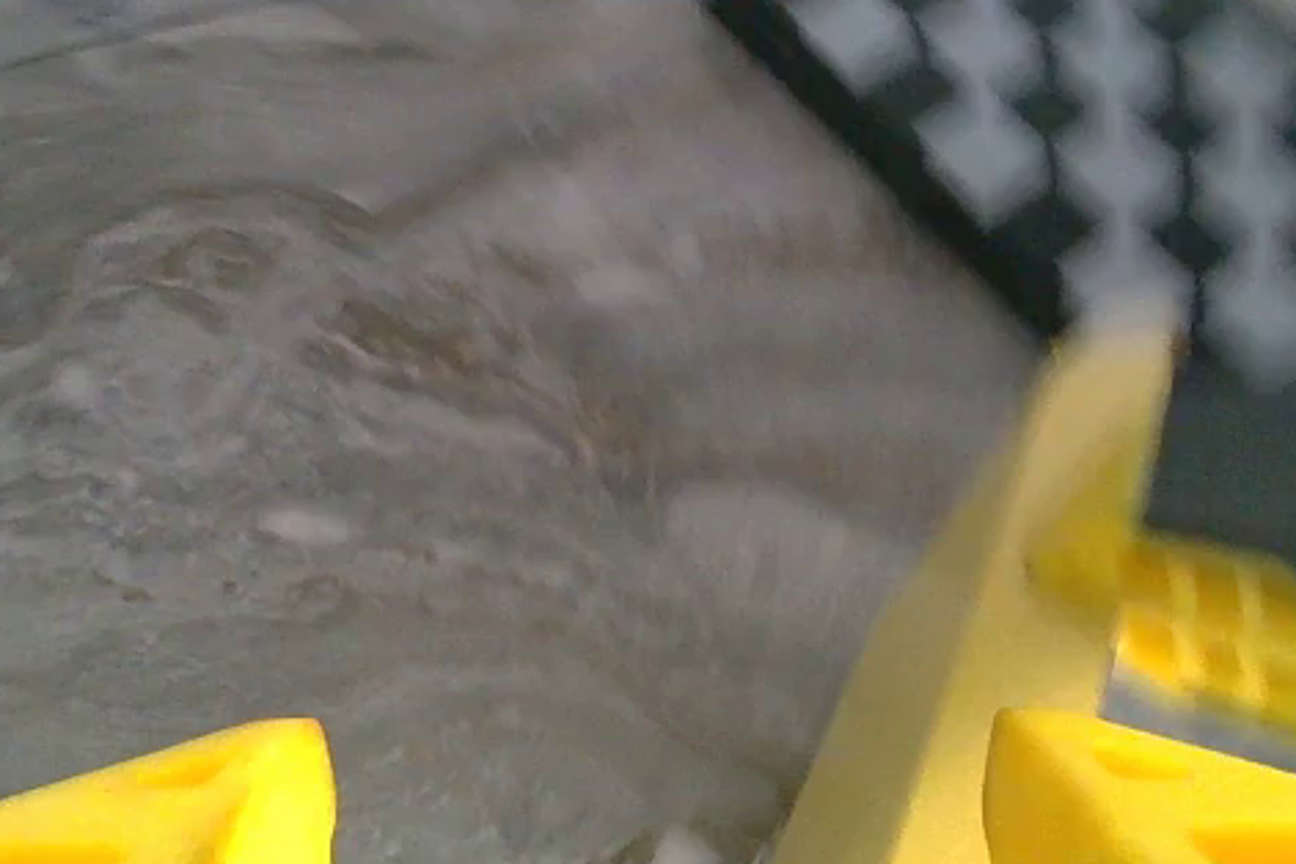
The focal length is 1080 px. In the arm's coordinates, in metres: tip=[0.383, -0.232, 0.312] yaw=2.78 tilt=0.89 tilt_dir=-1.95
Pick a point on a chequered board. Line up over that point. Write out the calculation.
Chequered board: at (1066, 97)
Spot straight below the gripper: (630, 856)
Offset right in the picture ~ 0.183 m
Offset up in the picture ~ 0.291 m
Picture right, in the arm's axes = (cos(yaw), sin(yaw)) = (cos(2.78), sin(2.78)) = (-0.935, 0.354)
Picture up, in the arm's axes = (-sin(yaw), cos(yaw)) = (-0.354, -0.935)
Move = offset right * picture right + offset up * picture up = 0.183 * (-0.935, 0.354) + 0.291 * (-0.354, -0.935) = (-0.274, -0.207) m
New position = tip + move = (0.383, -0.232) + (-0.274, -0.207) = (0.109, -0.439) m
Length of the move = sqrt((-0.274)**2 + (-0.207)**2) = 0.343 m
Lined up before moving (within 0.02 m)? 0.343 >= 0.02, so no
